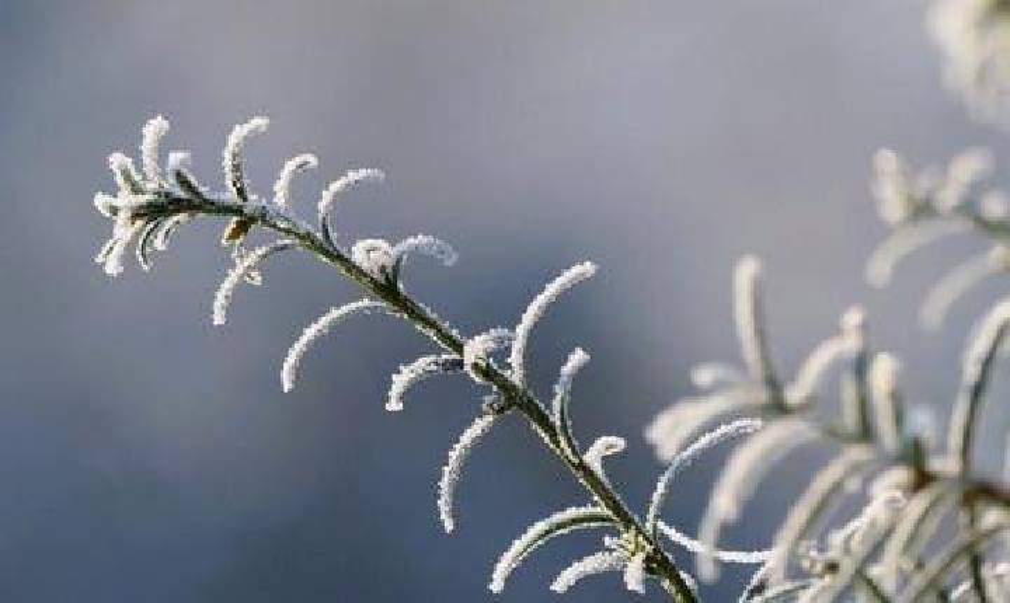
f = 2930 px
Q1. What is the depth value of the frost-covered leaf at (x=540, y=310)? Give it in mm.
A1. 419 millimetres.

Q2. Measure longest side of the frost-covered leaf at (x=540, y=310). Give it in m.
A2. 0.018 metres.

